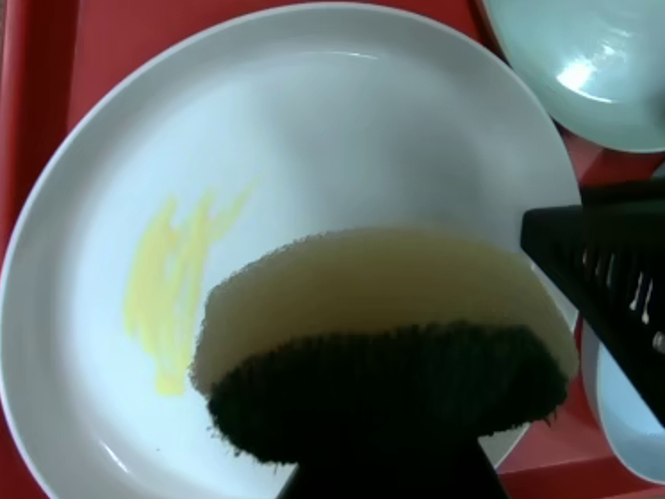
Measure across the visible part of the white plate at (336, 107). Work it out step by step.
Physical size ≈ 16.7 cm
Opposite edges: (26, 460), (457, 34)
Size in pixels = √((457 − 26)² + (460 − 34)²) = 606 px
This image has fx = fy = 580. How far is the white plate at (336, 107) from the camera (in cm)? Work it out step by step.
Depth = focal length × physical size ÷ size in pixels = 580 × 16.7 ÷ 606 = 16.0 cm
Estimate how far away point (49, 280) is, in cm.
15.5
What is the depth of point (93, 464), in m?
0.172
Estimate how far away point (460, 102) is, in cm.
19.0
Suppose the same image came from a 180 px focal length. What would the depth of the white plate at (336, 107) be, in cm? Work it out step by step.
Depth = focal length × physical size ÷ size in pixels = 180 × 16.7 ÷ 606 = 5.0 cm
